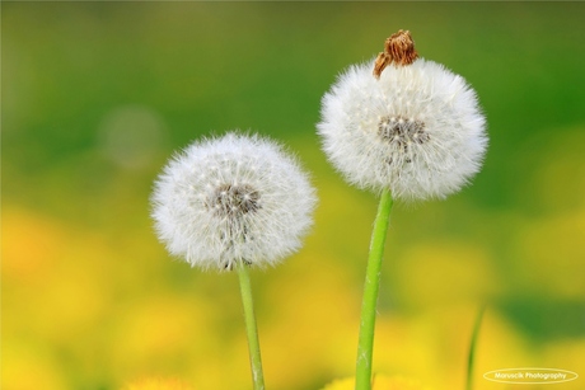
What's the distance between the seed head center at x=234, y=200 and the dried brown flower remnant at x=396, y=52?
6.1 cm
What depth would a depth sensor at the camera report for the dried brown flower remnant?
40.2 cm
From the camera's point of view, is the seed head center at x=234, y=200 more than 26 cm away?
yes
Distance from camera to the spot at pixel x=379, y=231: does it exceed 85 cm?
no
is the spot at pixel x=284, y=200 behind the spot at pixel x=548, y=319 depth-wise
no
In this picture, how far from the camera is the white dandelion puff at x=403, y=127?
40.4 cm
